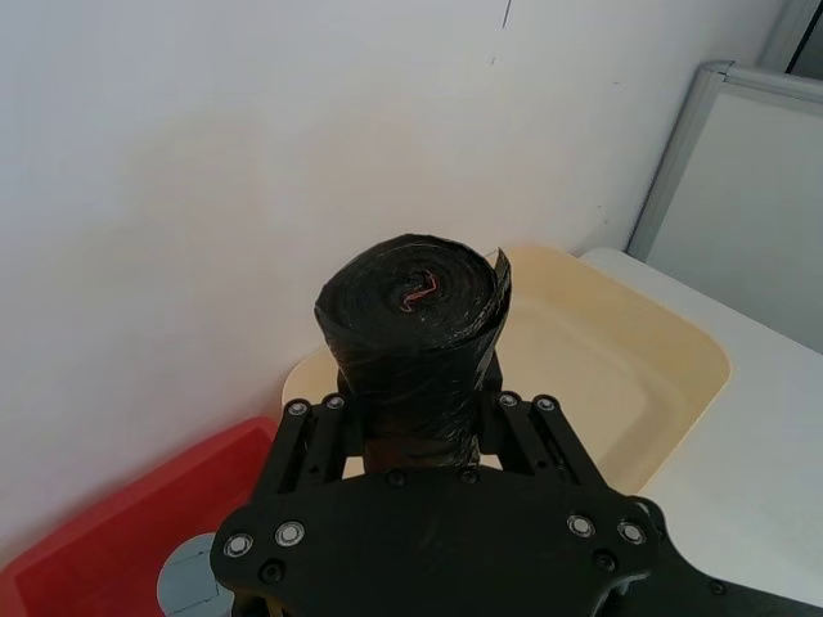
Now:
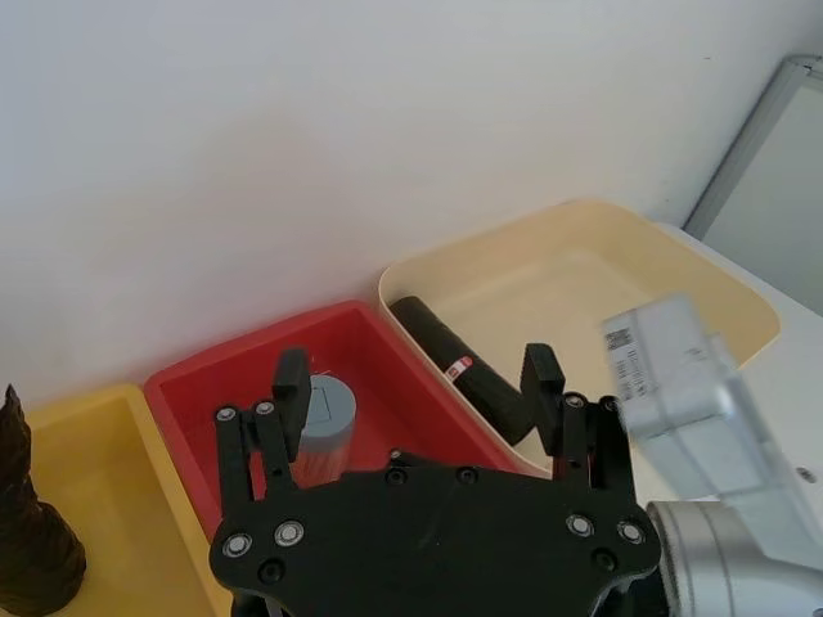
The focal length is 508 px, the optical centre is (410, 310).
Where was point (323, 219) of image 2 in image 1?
[195, 343]
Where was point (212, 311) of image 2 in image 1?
[76, 472]
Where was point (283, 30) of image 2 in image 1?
[71, 163]
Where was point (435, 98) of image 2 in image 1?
[303, 189]
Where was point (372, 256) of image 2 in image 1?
[271, 362]
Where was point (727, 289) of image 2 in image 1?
[673, 329]
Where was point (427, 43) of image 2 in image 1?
[276, 136]
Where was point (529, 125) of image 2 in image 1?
[429, 189]
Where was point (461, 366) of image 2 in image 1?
hidden
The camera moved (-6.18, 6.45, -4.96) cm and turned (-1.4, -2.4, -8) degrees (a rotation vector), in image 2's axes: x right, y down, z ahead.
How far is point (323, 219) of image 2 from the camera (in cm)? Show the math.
In image 1: (195, 343)
Lens distortion: small
Without the rotation = (195, 343) rotated by (1.4, 2.4, 8) degrees = (218, 302)
Shift in x = 218 - 323 = -105 px
Pixels from centre = 218 - 410 = -192 px
Depth = (focal length * move right - pixels from centre * move ahead) / shift = (508 * (-6.18) - (-192) * (-4.96)) / (-105) = (-3139.44 - 952.32) / (-105) = -4091.76 / (-105) = 39.0 cm
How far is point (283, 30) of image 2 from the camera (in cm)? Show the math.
In image 1: (71, 163)
Lens distortion: small
Without the rotation = (71, 163) rotated by (1.4, 2.4, 8) degrees = (122, 110)
Shift in x = 122 - 283 = -161 px
Pixels from centre = 122 - 410 = -288 px
Depth = (focal length * move right - pixels from centre * move ahead) / shift = (508 * (-6.18) - (-288) * (-4.96)) / (-161) = (-3139.44 - 1428.48) / (-161) = -4567.92 / (-161) = 28.4 cm
